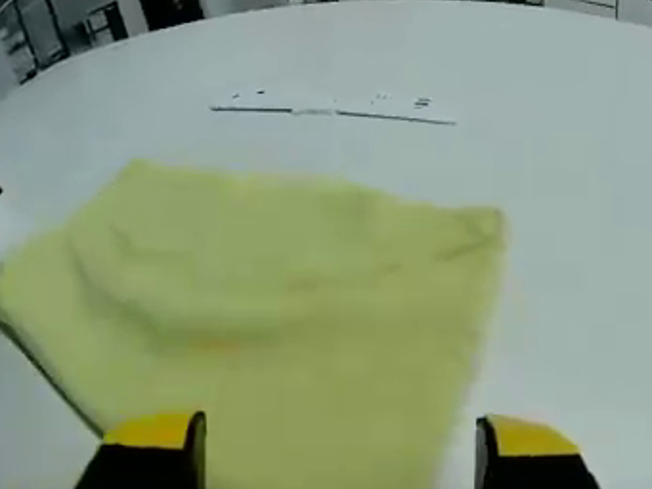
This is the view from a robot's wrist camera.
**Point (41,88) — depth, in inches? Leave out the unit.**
40.1

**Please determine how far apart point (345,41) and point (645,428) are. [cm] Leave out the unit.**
63.2

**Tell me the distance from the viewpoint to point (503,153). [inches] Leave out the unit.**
11.7

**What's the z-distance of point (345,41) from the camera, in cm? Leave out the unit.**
59.0

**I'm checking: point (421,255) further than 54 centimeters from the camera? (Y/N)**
N.

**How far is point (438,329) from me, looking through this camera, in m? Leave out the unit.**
0.191

